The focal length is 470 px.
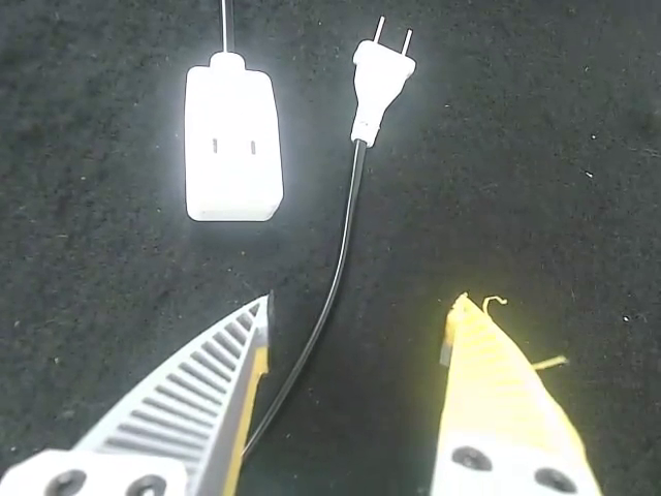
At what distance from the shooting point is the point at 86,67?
16.8 cm

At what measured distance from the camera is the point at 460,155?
0.198 m

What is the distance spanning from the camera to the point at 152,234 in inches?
6.15

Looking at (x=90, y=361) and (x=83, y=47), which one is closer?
(x=90, y=361)

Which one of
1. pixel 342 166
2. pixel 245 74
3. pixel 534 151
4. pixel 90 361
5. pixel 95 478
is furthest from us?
pixel 534 151

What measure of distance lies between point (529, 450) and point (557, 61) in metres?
0.212

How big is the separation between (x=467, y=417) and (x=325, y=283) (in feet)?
0.279

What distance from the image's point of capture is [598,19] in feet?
0.812

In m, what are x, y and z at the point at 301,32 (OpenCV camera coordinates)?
(-0.007, -0.087, 0.196)

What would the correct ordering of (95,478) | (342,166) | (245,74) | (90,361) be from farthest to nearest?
(342,166)
(245,74)
(90,361)
(95,478)

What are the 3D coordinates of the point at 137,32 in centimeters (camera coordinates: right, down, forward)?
(-6.8, -7.9, 17.7)

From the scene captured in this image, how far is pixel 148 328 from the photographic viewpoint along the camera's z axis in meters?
0.147

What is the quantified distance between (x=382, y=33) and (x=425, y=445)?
0.167 metres

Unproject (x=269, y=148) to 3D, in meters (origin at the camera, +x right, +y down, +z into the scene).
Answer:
(-0.016, -0.031, 0.153)

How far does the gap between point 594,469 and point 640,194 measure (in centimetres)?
12.4

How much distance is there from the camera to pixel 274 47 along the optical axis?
191 mm

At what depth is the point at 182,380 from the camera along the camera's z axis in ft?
0.318

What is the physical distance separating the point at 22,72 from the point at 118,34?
0.118ft

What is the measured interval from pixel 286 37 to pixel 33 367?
0.491 feet

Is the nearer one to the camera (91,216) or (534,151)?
(91,216)

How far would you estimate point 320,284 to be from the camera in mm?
166

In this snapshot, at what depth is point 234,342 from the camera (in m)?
0.110

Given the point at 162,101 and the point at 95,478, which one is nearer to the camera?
the point at 95,478
